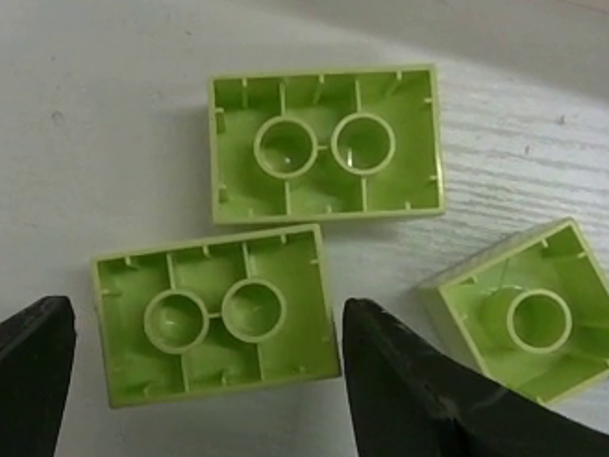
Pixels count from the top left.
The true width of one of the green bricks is 30 millimetres.
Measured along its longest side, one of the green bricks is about 46 millimetres.
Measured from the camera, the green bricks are 151 millimetres away.
